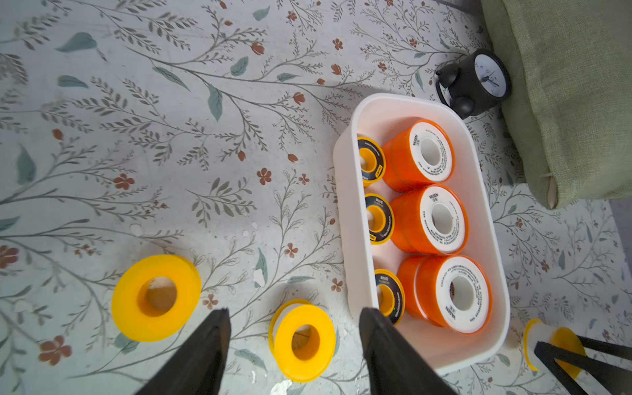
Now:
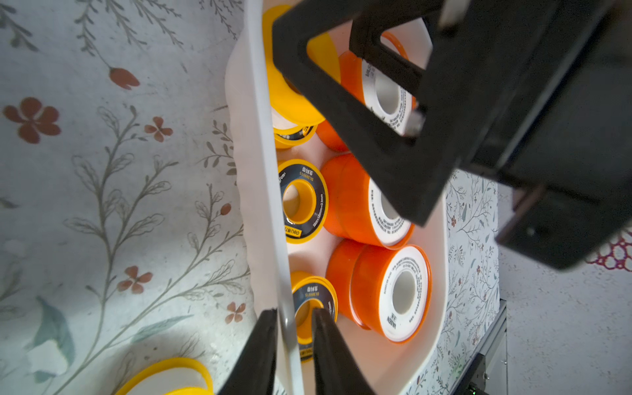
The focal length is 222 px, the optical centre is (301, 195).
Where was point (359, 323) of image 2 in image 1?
[426, 317]
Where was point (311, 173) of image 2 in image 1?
[382, 202]
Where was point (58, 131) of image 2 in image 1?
[270, 180]
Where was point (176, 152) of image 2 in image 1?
[310, 190]
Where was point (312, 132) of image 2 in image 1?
[381, 176]
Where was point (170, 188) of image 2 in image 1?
[307, 207]
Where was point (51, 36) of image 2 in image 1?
[271, 144]
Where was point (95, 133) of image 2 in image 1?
[281, 181]
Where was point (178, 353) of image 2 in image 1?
[307, 298]
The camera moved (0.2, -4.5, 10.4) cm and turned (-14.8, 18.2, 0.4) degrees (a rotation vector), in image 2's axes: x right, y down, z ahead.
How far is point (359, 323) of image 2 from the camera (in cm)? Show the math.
Same point in image 1: (426, 317)
Lens distortion: small, but non-square pixels can throw off triangulation
Estimated depth ≈ 17.0 cm
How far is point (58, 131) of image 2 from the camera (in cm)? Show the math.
Same point in image 1: (270, 180)
Lens distortion: small
Corrected for the turn = (270, 180) rotated by (14.8, -18.2, -0.4) degrees = (187, 115)
Disparity in x = 187 - 58 = 129 px
Pixels from centre = 187 - 301 = -114 px
Depth = (focal length * move right - pixels from centre * move ahead) / disparity = (222 * 0.2 - (-114) * 10.4) / 129 = (44.4 - (-1185.6)) / 129 = 1230 / 129 = 9.5 cm
